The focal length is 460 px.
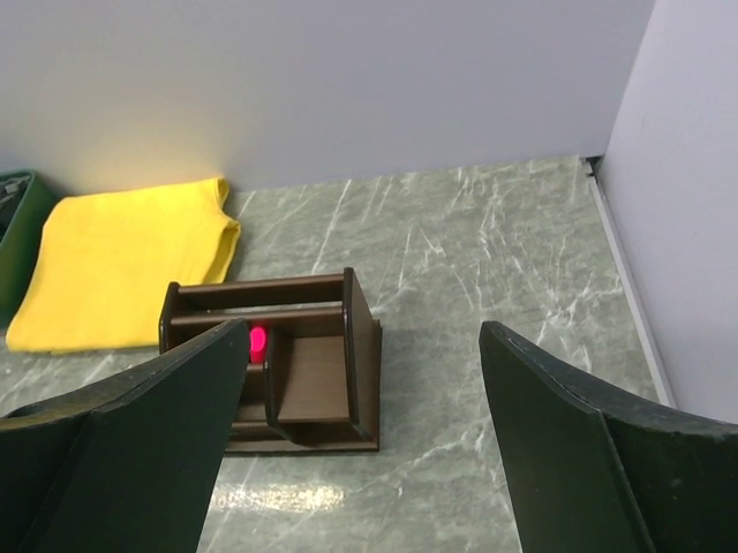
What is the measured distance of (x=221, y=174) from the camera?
0.674m

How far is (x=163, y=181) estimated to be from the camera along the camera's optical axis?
68.7 cm

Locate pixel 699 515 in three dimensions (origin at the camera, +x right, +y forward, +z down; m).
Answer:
(0.036, 0.051, 0.027)

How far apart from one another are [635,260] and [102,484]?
23.65 inches

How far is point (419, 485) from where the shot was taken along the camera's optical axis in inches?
17.28

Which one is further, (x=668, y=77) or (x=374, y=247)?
(x=374, y=247)

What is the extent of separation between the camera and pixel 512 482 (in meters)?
0.112

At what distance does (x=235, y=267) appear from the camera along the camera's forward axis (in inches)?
24.43

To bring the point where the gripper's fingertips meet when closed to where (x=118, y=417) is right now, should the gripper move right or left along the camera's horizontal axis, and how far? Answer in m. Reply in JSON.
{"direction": "left", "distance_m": 0.039}

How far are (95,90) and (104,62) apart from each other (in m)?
0.049

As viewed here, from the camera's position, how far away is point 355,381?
39.8 cm

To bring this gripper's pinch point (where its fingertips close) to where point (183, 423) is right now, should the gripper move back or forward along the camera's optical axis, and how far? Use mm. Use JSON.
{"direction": "back", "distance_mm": 48}

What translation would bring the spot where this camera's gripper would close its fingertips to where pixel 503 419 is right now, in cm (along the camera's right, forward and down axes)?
(3.9, -2.9, 2.0)

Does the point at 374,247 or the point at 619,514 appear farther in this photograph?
the point at 374,247

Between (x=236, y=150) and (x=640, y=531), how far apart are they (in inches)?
25.75

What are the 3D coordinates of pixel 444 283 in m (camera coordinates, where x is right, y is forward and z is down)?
(0.082, 0.554, 0.012)

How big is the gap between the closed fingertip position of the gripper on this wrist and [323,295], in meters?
0.294

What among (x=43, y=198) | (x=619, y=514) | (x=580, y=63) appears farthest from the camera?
(x=43, y=198)

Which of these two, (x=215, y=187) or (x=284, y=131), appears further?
(x=215, y=187)

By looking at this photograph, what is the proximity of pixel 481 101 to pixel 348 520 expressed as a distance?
0.496 meters

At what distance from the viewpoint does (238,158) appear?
648 mm

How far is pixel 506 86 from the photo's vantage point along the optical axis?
1.793 ft

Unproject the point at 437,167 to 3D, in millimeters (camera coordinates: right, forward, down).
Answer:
(87, 656, -154)

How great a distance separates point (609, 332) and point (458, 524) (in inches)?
10.03

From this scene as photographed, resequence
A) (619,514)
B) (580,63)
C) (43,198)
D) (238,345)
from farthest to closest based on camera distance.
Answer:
1. (43,198)
2. (580,63)
3. (238,345)
4. (619,514)

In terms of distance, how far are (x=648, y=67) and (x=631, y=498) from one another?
56.1 centimetres

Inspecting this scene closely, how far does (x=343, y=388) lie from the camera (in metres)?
0.411
